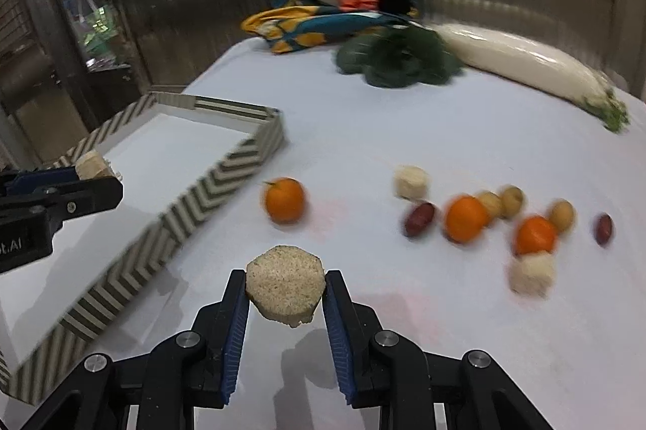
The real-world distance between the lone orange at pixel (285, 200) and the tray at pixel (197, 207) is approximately seven centimetres.
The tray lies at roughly twenty-three centimetres from the camera.
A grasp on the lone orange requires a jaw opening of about three centimetres.
